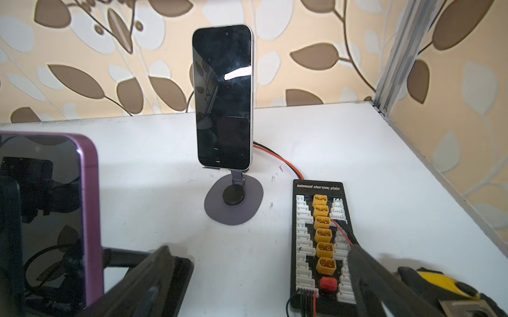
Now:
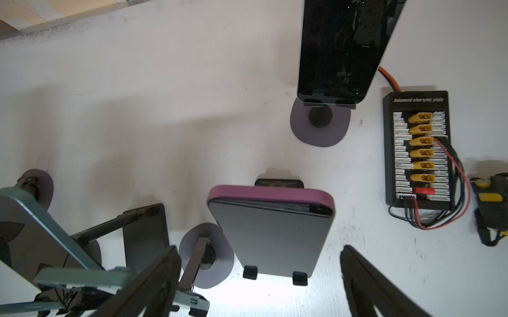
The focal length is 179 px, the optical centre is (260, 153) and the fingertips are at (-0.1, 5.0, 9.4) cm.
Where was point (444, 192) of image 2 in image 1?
[348, 289]
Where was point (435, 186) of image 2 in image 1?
[338, 280]
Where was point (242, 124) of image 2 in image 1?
[160, 195]
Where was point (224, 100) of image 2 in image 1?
[156, 175]
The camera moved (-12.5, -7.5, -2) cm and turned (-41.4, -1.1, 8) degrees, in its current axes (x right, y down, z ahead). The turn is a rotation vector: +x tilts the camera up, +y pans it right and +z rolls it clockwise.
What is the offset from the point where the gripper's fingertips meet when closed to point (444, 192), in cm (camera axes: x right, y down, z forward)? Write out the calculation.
Same point in image 1: (348, 289)
Lens distortion: small
Corrected for the turn = (348, 289) rotated by (41.4, 1.1, -8) degrees = (342, 130)
Shift in x = 342 - 444 = -102 px
Pixels from centre = 342 - 260 = 82 px
Depth = (focal length * move right - pixels from centre * move ahead) / shift = (179 * (-12.5) - 82 * (-2)) / (-102) = (-2237.5 - (-164)) / (-102) = -2073.5 / (-102) = 20.3 cm
Right of the camera: about 21.1 cm
Down from the camera: about 4.2 cm
From the fingertips = (right, down, depth) - fingertips = (21.1, 4.2, 20.3) - (-0.1, 5.0, 9.4) = (21.2, -0.8, 10.9) cm
Between the fingers? no
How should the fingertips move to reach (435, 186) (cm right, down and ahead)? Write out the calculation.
Same point in image 1: (338, 280)
Lens distortion: small
Corrected for the turn = (338, 280) rotated by (41.4, 1.1, -8) degrees = (335, 125)
Shift in x = 335 - 435 = -100 px
Pixels from centre = 335 - 260 = 75 px
Depth = (focal length * move right - pixels from centre * move ahead) / shift = (179 * (-12.5) - 75 * (-2)) / (-100) = (-2237.5 - (-150)) / (-100) = -2087.5 / (-100) = 20.9 cm
Right of the camera: about 20.6 cm
Down from the camera: about 3.7 cm
From the fingertips = (right, down, depth) - fingertips = (20.6, 3.7, 20.9) - (-0.1, 5.0, 9.4) = (20.7, -1.3, 11.5) cm
Between the fingers? no
